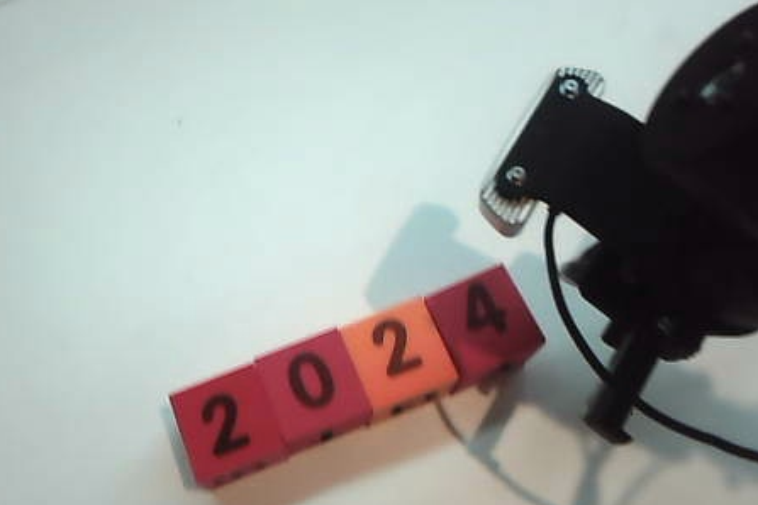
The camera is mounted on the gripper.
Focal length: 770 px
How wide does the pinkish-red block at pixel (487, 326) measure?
It measures about 5.0 cm.

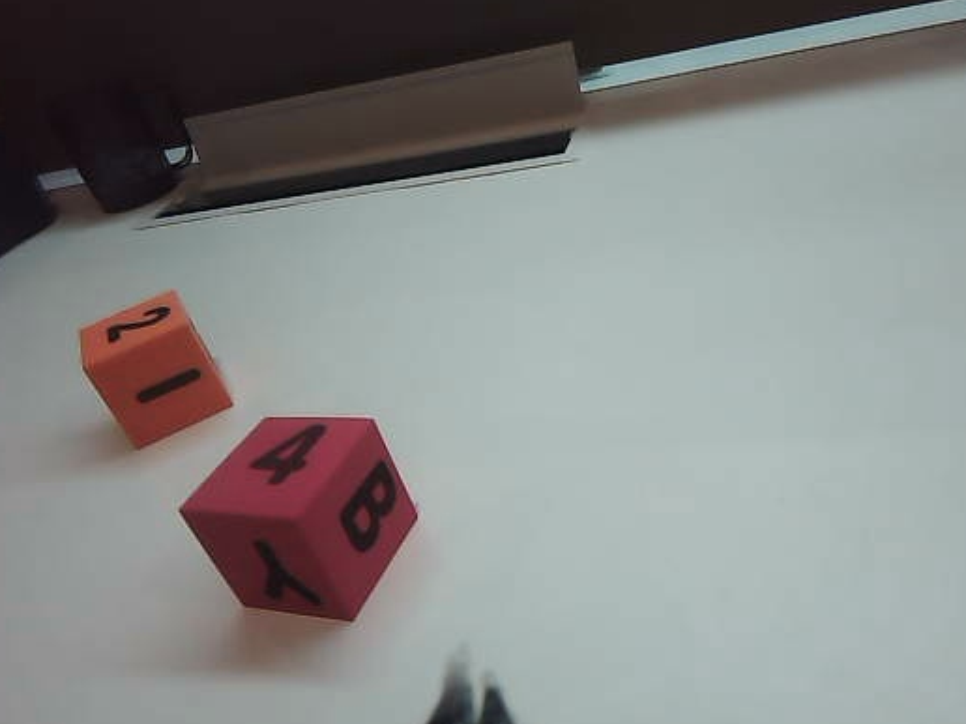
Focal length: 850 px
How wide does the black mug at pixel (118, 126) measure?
It measures about 9.9 cm.

